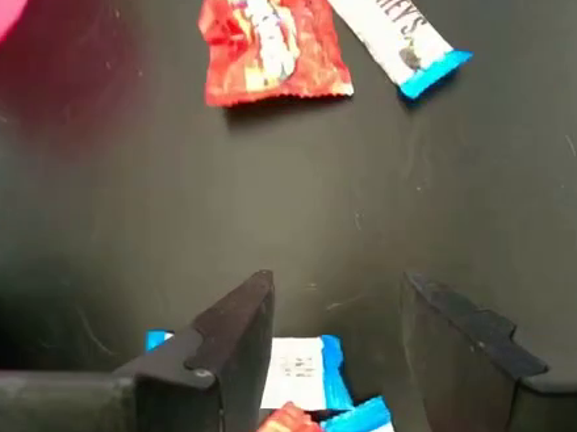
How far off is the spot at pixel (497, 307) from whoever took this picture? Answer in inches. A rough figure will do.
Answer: About 7in from the camera.
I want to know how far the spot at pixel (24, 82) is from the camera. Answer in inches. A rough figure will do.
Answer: The camera is 9in from the spot at pixel (24, 82).
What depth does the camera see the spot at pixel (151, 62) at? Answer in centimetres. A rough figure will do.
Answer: 23cm from the camera.
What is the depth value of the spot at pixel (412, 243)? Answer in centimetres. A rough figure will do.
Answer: It's about 20cm away.
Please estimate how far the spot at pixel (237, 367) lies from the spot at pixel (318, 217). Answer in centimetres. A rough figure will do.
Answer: Roughly 14cm in a straight line.
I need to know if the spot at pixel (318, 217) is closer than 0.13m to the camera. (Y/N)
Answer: N.
